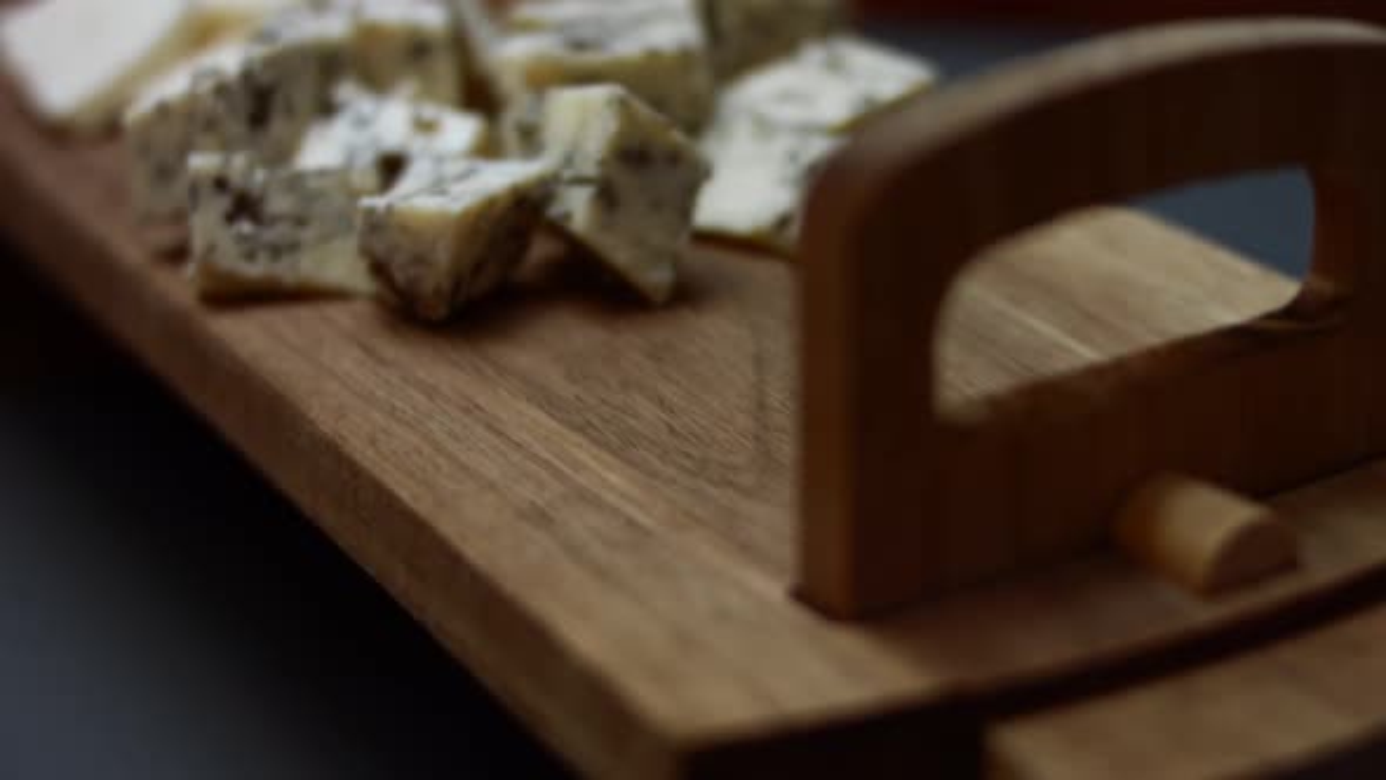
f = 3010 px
The estimated width of the small wooden peg is 13 mm.
Of the white cheese wedge at (795, 132) and the small wooden peg, the camera is farther from the white cheese wedge.
